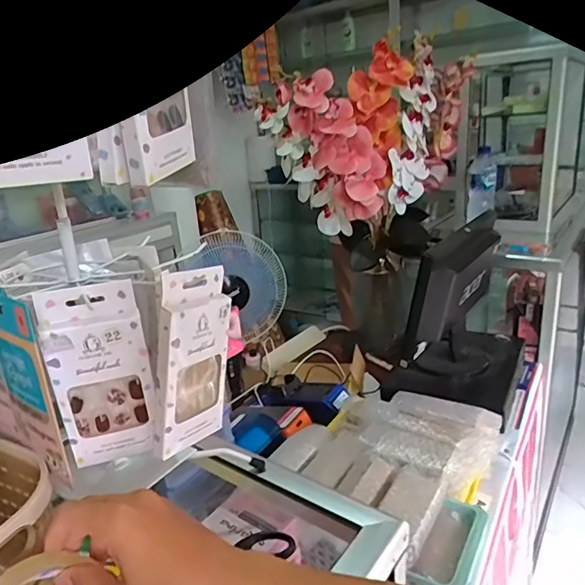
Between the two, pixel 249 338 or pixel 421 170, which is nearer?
pixel 421 170

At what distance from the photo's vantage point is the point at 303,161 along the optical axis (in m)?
1.13

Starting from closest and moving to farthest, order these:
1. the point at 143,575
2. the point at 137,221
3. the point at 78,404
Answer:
the point at 143,575 → the point at 78,404 → the point at 137,221

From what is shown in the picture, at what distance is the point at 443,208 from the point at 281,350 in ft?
5.37

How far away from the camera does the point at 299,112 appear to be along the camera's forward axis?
1.00 meters

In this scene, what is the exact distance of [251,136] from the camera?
2.79 meters

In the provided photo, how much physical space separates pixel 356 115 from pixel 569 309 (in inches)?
69.05

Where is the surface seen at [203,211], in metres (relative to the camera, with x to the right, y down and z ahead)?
(-0.446, -0.408, 2.505)

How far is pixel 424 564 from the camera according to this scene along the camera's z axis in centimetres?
58.5

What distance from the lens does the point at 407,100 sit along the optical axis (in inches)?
37.99

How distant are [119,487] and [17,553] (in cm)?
13.5

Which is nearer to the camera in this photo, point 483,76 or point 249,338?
point 483,76

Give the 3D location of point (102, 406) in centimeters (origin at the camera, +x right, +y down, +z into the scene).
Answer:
(-14.5, 8.7, 38.0)

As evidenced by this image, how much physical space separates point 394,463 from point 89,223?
1.90 m

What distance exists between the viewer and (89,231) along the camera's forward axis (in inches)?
86.38

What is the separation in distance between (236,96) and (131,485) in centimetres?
243.9

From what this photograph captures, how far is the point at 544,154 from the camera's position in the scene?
1217mm

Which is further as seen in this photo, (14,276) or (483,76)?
(483,76)

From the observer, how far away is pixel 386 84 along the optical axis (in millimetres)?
953

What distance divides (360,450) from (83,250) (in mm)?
459

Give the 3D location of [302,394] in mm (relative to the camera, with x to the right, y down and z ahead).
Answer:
(19, 205, 997)

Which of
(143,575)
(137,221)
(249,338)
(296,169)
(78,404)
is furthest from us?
(249,338)

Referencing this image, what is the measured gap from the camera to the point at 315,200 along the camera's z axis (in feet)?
3.77
